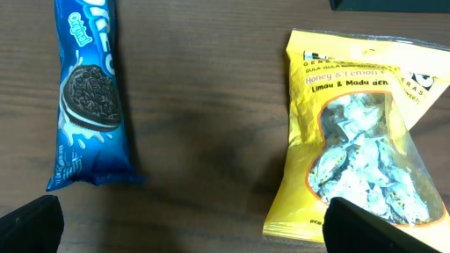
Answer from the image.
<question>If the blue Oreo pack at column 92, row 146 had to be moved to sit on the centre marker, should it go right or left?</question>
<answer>right</answer>
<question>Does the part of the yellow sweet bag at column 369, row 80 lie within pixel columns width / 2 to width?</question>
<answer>yes</answer>
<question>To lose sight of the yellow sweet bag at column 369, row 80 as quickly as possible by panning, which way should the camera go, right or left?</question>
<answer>left</answer>
